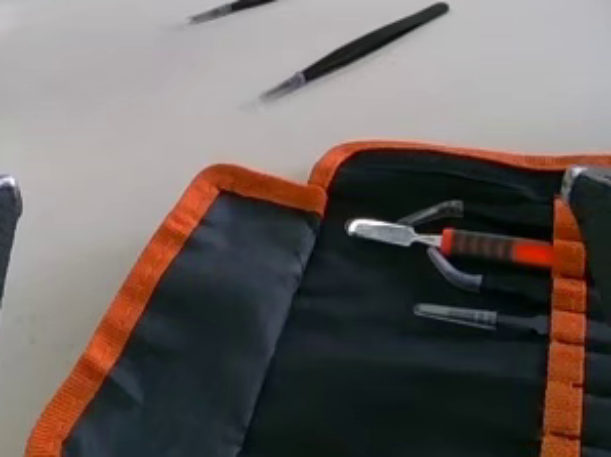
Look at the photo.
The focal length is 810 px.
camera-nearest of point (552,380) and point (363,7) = point (552,380)
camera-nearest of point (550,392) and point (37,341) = point (550,392)
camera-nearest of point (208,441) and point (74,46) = point (208,441)
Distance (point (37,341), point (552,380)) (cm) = 17
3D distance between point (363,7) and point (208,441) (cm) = 26
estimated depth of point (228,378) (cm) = 25
